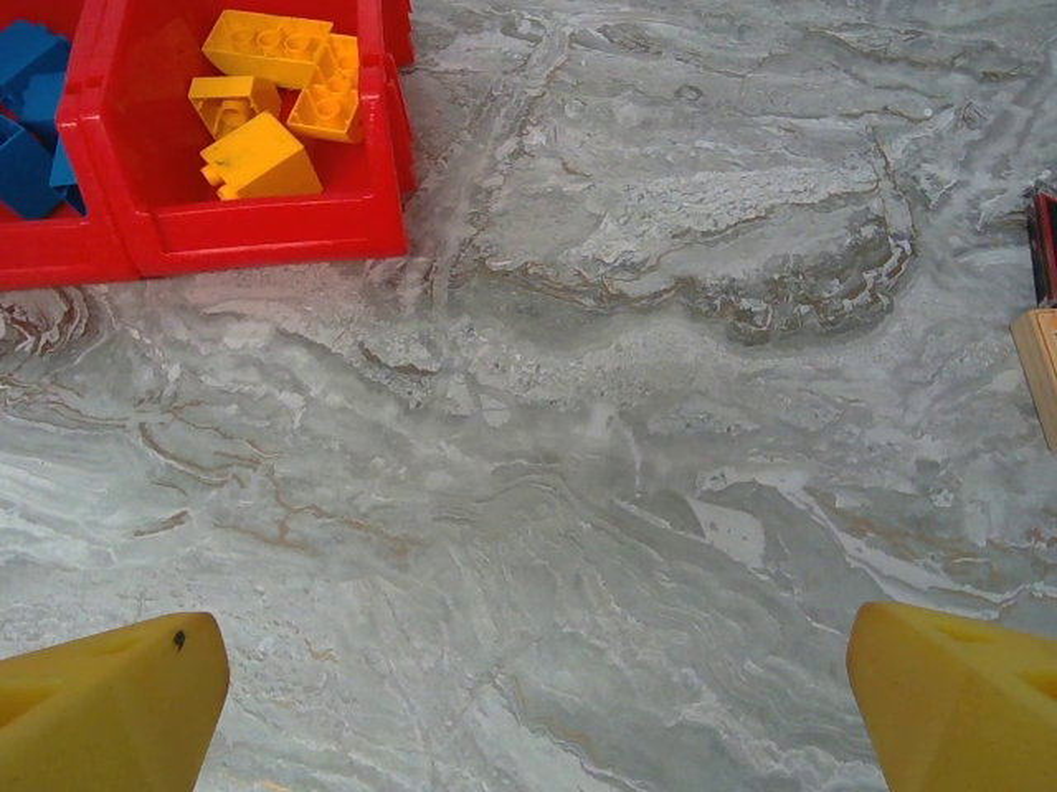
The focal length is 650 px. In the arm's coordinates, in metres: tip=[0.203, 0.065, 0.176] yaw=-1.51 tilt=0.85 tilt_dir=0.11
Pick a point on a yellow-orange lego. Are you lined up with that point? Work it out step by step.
Yellow-orange lego: at (258, 45)
Going straight down, the gripper lands at: (561, 659)
Error right in the image ≈ -0.150 m
Error up in the image ≈ 0.303 m
Image right, in the arm's axes = (cos(yaw), sin(yaw)) = (cos(-1.51), sin(-1.51)) = (0.061, -0.998)
Image up, in the arm's axes = (-sin(yaw), cos(yaw)) = (0.998, 0.061)
Move = error right × image right + error up × image up = -0.150 × (0.061, -0.998) + 0.303 × (0.998, 0.061) = (0.293, 0.168) m
Target = tip + move = (0.203, 0.065) + (0.293, 0.168) = (0.496, 0.233) m
Length of the move = √(0.293² + 0.168²) = 0.338 m
Lined up (within 0.02 m)? 0.338 ≥ 0.02, so no
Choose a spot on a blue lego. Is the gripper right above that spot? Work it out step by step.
Blue lego: at (42, 94)
Going straight down, the gripper lands at: (561, 659)
Error right in the image ≈ -0.249 m
Error up in the image ≈ 0.265 m
Image right, in the arm's axes = (cos(yaw), sin(yaw)) = (cos(-1.51), sin(-1.51)) = (0.061, -0.998)
Image up, in the arm's axes = (-sin(yaw), cos(yaw)) = (0.998, 0.061)
Move = error right × image right + error up × image up = -0.249 × (0.061, -0.998) + 0.265 × (0.998, 0.061) = (0.249, 0.265) m
Target = tip + move = (0.203, 0.065) + (0.249, 0.265) = (0.452, 0.330) m
Length of the move = √(0.249² + 0.265²) = 0.364 m
Lined up (within 0.02 m)? 0.364 ≥ 0.02, so no
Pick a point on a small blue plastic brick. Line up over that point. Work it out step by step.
Small blue plastic brick: at (27, 193)
Going straight down, the gripper lands at: (561, 659)
Error right in the image ≈ -0.252 m
Error up in the image ≈ 0.213 m
Image right, in the arm's axes = (cos(yaw), sin(yaw)) = (cos(-1.51), sin(-1.51)) = (0.061, -0.998)
Image up, in the arm's axes = (-sin(yaw), cos(yaw)) = (0.998, 0.061)
Move = error right × image right + error up × image up = -0.252 × (0.061, -0.998) + 0.213 × (0.998, 0.061) = (0.197, 0.264) m
Target = tip + move = (0.203, 0.065) + (0.197, 0.264) = (0.400, 0.329) m
Length of the move = √(0.197² + 0.264²) = 0.329 m
Already lined up (within 0.02 m)? 0.329 ≥ 0.02, so no
